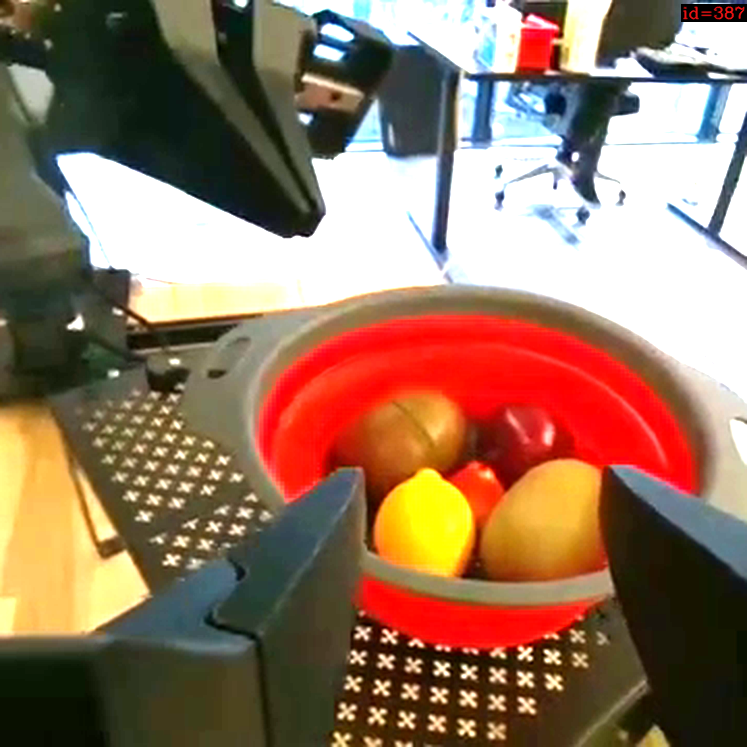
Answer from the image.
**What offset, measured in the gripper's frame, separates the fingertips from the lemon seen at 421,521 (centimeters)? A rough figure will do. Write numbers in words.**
left: one centimetre, down: ten centimetres, forward: fourteen centimetres

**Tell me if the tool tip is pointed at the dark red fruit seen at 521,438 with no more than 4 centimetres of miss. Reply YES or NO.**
NO

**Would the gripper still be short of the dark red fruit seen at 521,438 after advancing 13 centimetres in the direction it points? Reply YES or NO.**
YES

